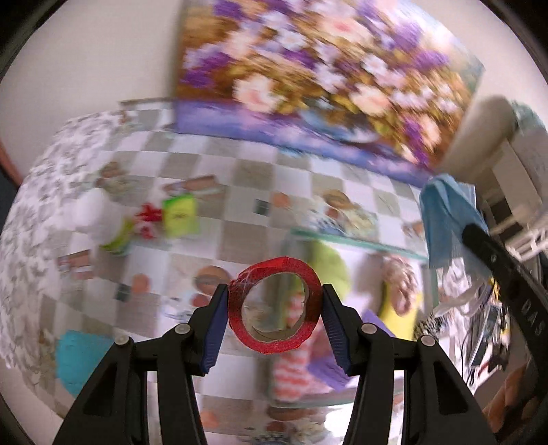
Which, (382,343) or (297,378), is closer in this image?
(382,343)

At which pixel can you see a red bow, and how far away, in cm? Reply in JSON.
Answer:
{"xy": [149, 219], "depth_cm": 26.0}

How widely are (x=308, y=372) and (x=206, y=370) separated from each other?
19.9cm

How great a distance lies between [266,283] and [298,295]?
0.055 meters

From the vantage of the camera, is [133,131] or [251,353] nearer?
[251,353]

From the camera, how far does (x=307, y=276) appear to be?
11.2cm

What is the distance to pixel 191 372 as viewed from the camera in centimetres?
6.3

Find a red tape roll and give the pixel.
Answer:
(275, 305)

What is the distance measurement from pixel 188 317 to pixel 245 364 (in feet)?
0.309

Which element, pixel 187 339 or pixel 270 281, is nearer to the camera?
pixel 187 339

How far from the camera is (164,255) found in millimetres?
265

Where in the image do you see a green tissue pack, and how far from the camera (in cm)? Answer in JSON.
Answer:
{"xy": [180, 214], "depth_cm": 26.9}

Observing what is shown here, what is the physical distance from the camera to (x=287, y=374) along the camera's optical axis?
0.212 metres

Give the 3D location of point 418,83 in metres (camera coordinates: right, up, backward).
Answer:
(0.276, 0.288, -0.246)

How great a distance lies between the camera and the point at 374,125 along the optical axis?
1.094ft

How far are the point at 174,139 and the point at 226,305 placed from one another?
0.376 metres

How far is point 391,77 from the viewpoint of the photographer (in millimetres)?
254

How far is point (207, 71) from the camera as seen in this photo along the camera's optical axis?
268mm

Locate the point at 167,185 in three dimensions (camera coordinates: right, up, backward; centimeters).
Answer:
(-17.5, 8.2, -30.9)

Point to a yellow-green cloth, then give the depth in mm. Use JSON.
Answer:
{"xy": [325, 264], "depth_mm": 261}

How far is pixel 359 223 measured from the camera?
1.136 feet

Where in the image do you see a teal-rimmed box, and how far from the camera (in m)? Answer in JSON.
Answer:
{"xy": [356, 242], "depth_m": 0.300}

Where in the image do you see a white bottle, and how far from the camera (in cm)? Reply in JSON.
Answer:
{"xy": [99, 219], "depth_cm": 26.0}
